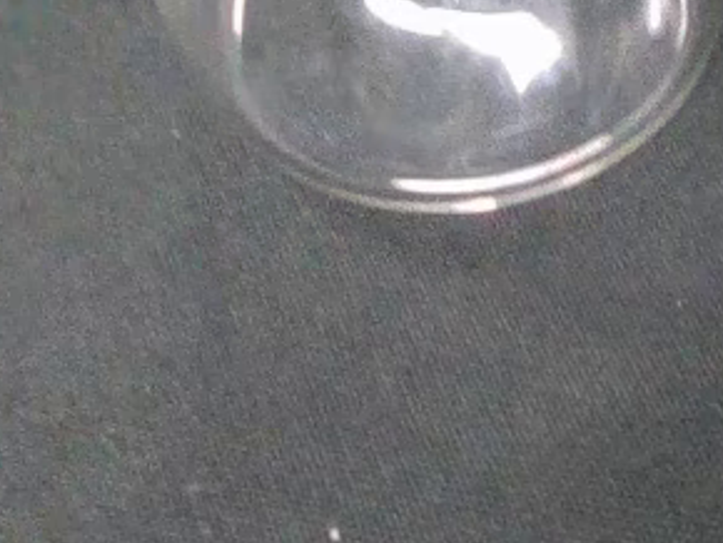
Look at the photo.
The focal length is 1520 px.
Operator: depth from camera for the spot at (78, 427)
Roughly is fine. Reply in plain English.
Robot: The camera is 7 in from the spot at (78, 427).
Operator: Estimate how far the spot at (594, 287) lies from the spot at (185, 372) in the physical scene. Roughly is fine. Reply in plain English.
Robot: Somewhere around 2 in.
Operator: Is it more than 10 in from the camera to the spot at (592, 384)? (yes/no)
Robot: no
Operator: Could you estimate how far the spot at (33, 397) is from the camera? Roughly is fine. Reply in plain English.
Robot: The depth is 8 in.
